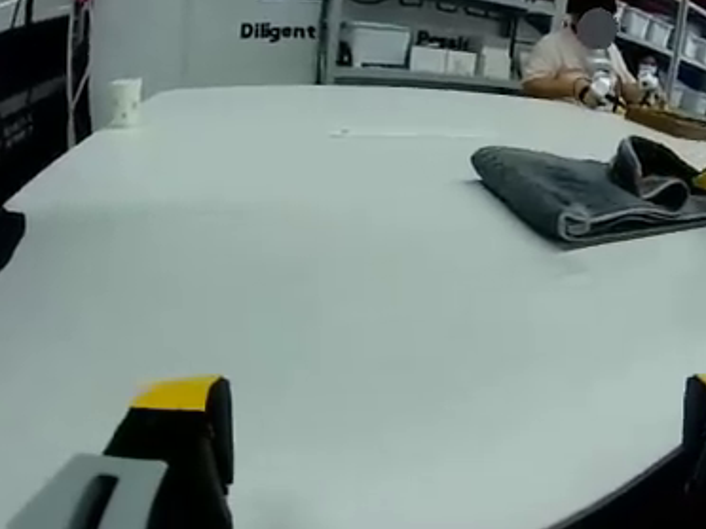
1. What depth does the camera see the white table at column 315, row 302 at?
It's 0.257 m away.
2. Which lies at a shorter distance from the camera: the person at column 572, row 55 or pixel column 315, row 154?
It looks like pixel column 315, row 154 is nearer.
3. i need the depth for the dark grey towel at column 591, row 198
Around 0.334 m.
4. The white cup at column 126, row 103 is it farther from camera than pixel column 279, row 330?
Yes
